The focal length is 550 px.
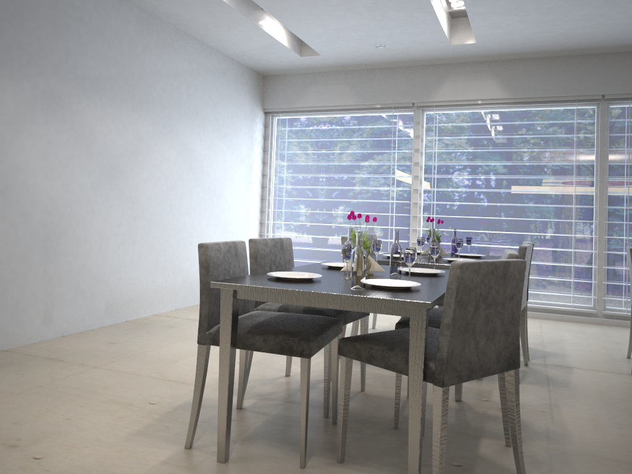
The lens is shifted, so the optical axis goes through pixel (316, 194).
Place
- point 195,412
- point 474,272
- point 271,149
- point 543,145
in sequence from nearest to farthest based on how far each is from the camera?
point 474,272 < point 195,412 < point 543,145 < point 271,149

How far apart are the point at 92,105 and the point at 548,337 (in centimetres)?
389

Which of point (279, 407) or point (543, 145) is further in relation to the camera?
point (543, 145)

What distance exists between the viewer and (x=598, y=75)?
5075mm

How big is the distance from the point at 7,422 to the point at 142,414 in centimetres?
52

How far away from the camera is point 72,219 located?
377 cm

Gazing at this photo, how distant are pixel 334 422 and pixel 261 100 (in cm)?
458

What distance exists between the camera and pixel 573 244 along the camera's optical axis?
17.2 feet

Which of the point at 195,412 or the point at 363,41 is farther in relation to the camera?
the point at 363,41

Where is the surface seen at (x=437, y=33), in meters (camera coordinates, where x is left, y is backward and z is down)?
(-1.04, -4.70, -1.39)

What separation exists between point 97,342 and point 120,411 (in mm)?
1331

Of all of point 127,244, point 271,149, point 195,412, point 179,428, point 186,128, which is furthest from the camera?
point 271,149

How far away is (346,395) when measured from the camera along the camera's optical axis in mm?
1962

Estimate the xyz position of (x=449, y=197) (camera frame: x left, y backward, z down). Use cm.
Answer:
(-139, -568, 3)

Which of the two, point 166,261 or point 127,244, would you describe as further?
point 166,261

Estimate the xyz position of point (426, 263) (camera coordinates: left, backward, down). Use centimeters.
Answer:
(-64, -316, 40)

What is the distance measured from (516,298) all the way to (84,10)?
3.46m

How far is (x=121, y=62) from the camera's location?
419 centimetres

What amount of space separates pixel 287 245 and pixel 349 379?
3.48ft

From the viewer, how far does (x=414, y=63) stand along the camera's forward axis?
5635 mm

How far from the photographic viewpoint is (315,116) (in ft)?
20.6

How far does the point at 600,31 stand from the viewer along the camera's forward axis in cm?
452

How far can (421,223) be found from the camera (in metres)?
5.75
